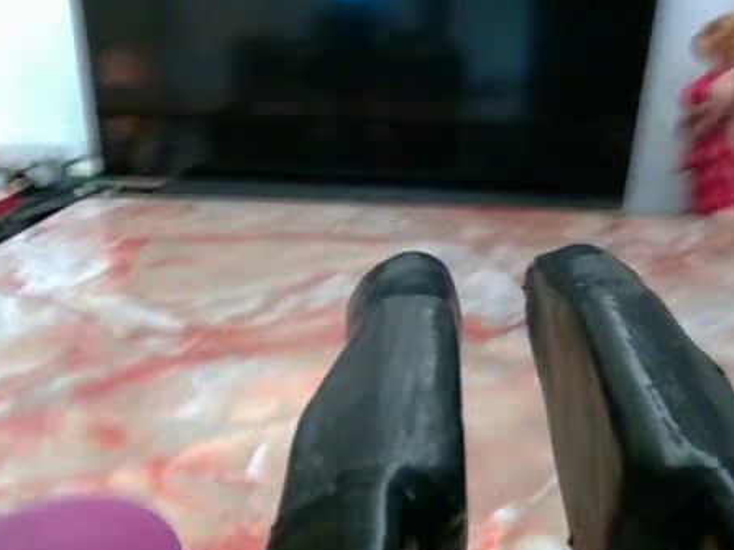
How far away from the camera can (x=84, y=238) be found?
720mm

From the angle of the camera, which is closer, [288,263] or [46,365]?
[46,365]

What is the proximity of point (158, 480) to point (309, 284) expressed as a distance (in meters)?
0.275

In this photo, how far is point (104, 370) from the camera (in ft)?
1.457

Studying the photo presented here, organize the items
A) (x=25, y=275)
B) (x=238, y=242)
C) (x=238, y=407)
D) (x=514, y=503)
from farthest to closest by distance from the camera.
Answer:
(x=238, y=242) > (x=25, y=275) > (x=238, y=407) > (x=514, y=503)

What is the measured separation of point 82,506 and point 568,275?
17.1 cm

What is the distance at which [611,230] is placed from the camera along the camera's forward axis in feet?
2.604

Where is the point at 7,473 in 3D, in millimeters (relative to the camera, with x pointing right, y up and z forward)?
(-182, -101, 343)

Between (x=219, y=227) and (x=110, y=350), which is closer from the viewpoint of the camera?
(x=110, y=350)

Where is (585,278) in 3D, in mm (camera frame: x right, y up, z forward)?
(28, 0, 83)

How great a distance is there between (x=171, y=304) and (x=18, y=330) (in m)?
0.109

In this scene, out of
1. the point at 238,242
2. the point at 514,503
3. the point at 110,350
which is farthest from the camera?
the point at 238,242

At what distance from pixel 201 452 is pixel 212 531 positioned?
6.3 cm

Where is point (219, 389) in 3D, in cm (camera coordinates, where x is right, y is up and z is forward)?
(-9.2, -7.3, 42.1)

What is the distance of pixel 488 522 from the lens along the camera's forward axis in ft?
1.006

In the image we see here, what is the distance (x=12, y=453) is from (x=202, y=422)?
98 mm

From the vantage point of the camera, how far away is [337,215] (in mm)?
820

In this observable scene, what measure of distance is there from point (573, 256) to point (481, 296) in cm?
48.6

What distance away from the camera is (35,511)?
0.639ft

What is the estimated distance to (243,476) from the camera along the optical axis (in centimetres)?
34.0

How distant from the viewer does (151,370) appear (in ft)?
1.457

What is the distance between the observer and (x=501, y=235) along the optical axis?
2.488 ft

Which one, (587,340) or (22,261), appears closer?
(587,340)
